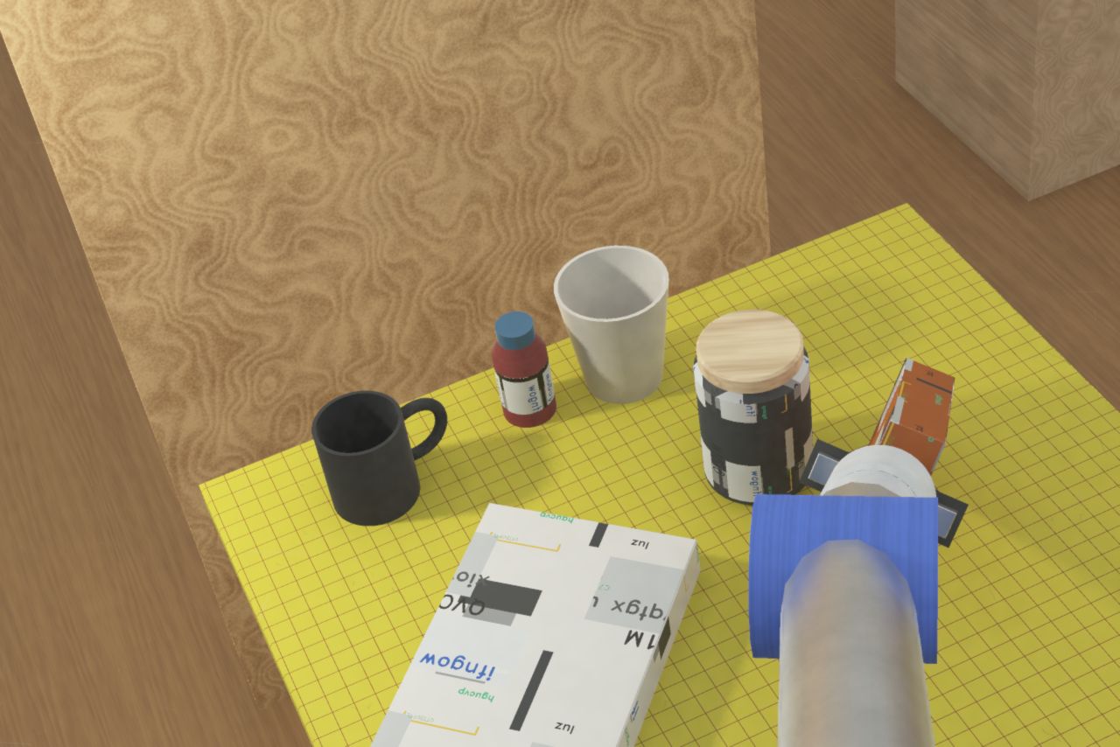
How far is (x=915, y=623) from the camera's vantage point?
1.009 meters

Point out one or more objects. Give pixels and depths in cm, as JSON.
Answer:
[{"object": "jar", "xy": [753, 405], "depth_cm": 136.0}, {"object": "bottle", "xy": [522, 372], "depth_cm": 148.8}]

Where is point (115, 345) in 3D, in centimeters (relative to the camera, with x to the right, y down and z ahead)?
(-60.8, -3.8, 264.8)

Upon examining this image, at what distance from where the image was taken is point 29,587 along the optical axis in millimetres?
2340

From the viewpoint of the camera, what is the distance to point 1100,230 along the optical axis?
2568mm

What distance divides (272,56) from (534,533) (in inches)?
20.52

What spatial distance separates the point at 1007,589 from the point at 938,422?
152 mm

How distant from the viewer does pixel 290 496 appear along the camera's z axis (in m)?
1.507

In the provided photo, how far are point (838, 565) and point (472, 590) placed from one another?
0.410m

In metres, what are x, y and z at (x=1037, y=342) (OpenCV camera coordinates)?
(0.376, -0.024, 1.528)

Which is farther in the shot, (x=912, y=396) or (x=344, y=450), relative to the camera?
(x=344, y=450)

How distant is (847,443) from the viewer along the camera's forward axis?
147.4 cm

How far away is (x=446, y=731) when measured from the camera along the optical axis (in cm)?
128.3

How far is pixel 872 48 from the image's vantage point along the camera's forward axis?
2.933 meters

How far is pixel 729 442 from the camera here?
1.393 meters

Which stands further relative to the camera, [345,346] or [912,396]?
[345,346]

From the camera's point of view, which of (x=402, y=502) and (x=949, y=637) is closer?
(x=949, y=637)

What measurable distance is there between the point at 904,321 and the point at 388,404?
42.4cm
